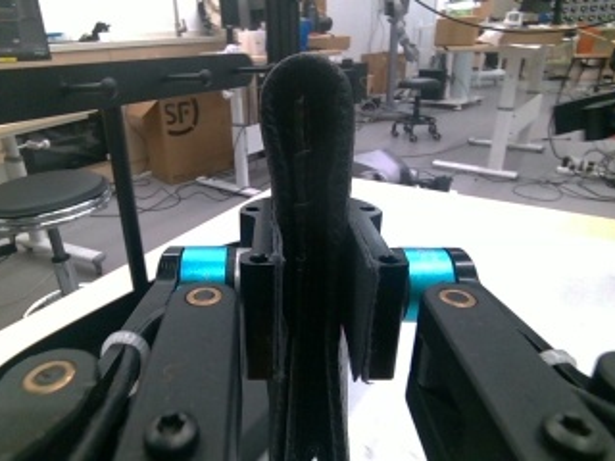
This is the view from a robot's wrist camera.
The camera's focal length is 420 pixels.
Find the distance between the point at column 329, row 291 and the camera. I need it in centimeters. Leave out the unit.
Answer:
9.1
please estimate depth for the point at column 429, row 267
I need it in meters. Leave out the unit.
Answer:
0.085
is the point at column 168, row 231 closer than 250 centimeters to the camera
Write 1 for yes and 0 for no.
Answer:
1
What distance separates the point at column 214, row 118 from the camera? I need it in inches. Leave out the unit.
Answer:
100.3
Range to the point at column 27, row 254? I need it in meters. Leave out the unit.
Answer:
1.772
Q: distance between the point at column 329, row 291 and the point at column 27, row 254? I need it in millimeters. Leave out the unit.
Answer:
2108
